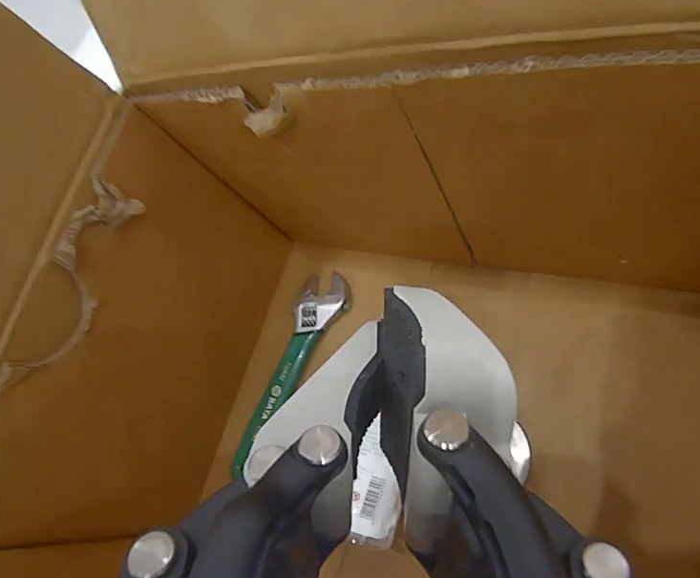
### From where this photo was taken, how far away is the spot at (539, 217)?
21 centimeters

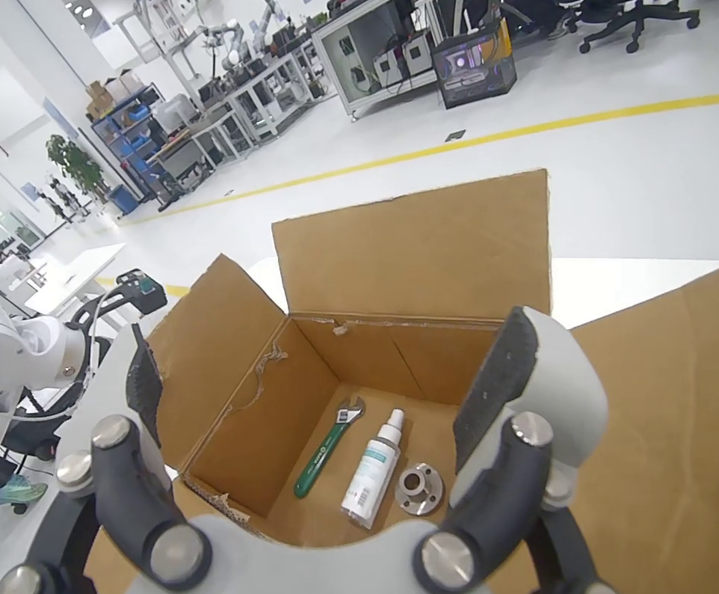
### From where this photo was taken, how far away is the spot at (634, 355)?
21 centimeters

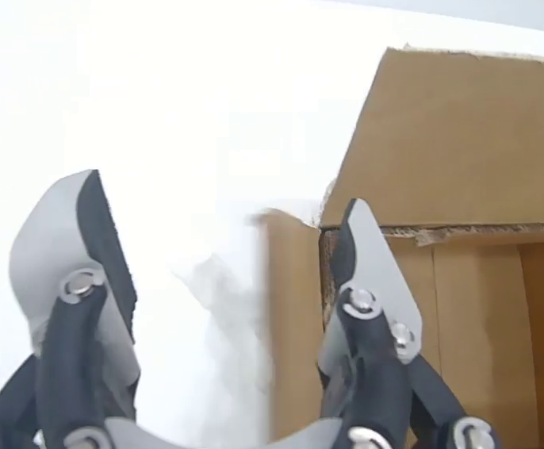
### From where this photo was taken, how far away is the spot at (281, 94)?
43 centimeters

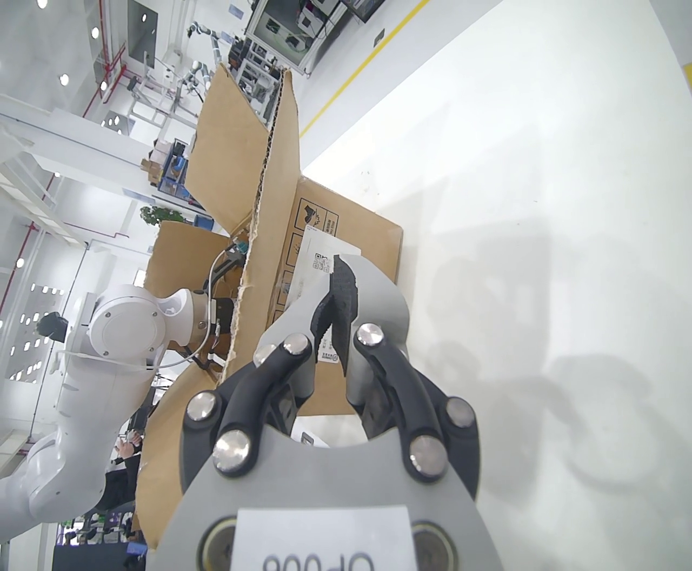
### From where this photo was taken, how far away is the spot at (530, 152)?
23 centimeters

